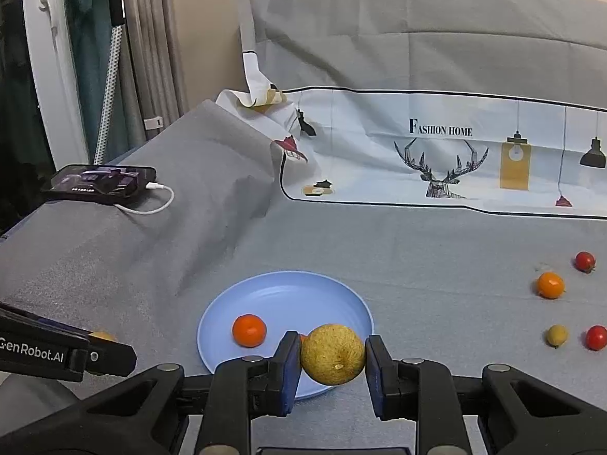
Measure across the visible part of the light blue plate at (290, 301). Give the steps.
Real size ≈ 19.6 cm
Edges: (197, 330), (360, 298)
Size in the image = √((360 − 197)² + (330 − 298)²) = 166 px
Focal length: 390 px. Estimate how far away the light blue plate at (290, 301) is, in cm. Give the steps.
Depth = focal length × real size / size in the image = 390 × 19.6 / 166 = 46.0 cm
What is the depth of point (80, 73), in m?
0.83
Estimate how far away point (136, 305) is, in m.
0.39
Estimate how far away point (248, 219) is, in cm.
61.0
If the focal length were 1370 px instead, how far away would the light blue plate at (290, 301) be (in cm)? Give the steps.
Depth = focal length × real size / size in the image = 1370 × 19.6 / 166 = 161.8 cm
